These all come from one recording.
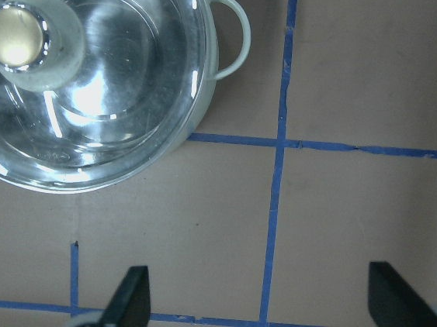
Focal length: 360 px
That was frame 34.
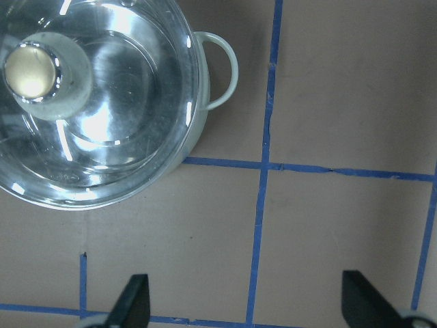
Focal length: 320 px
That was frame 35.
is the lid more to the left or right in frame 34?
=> left
